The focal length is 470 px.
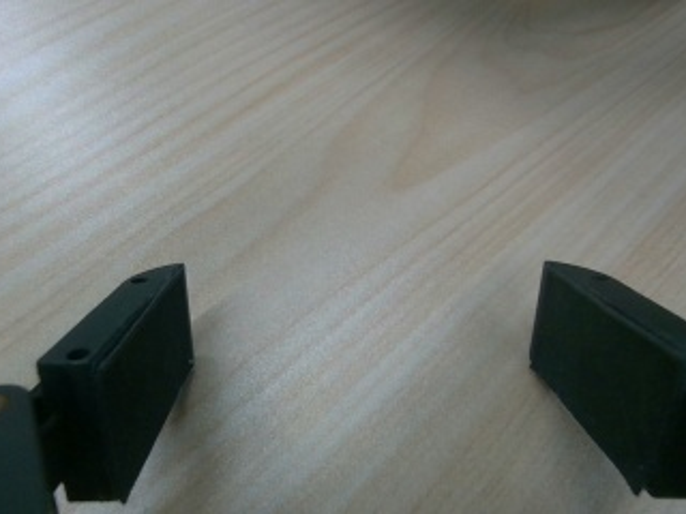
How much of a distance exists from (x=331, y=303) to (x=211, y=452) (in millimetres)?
44

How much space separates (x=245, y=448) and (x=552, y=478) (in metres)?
0.07

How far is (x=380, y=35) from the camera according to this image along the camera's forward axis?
16.8 centimetres

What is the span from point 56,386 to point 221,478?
48 millimetres

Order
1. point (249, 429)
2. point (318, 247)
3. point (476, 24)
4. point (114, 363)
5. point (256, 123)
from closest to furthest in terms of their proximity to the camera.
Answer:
1. point (114, 363)
2. point (249, 429)
3. point (318, 247)
4. point (256, 123)
5. point (476, 24)

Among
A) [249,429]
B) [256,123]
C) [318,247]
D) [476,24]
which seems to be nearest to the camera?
[249,429]

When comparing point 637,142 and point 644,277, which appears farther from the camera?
point 637,142

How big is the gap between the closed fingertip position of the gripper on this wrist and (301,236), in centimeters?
2.4

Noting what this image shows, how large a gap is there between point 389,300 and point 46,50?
0.15 metres

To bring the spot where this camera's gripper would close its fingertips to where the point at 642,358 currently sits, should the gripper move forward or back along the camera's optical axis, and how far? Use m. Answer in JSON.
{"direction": "back", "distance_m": 0.045}

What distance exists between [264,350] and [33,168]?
3.54 inches

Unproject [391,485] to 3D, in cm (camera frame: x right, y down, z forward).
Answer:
(1.0, 4.8, 9.7)

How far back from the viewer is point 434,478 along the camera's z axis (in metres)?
0.10

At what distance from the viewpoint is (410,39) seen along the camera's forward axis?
6.60 inches

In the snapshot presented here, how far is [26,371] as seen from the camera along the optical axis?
0.342 ft

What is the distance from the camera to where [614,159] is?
144 mm

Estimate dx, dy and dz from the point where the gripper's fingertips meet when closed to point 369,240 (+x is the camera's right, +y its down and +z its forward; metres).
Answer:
(0.002, -0.012, 0.012)

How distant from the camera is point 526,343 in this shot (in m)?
0.11

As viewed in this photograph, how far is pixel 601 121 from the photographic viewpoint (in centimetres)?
15.2

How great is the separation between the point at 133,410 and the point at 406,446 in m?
0.06

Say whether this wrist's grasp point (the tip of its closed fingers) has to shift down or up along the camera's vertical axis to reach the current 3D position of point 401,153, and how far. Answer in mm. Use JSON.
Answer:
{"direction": "up", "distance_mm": 39}

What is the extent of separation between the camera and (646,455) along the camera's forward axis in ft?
0.23

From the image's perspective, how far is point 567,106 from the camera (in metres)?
0.15

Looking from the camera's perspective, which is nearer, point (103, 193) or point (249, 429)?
point (249, 429)

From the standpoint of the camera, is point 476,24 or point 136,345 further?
point 476,24

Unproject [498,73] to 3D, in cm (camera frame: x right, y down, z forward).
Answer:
(5.3, -6.3, 16.1)

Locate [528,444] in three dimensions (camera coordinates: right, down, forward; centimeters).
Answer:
(4.0, 4.1, 10.3)
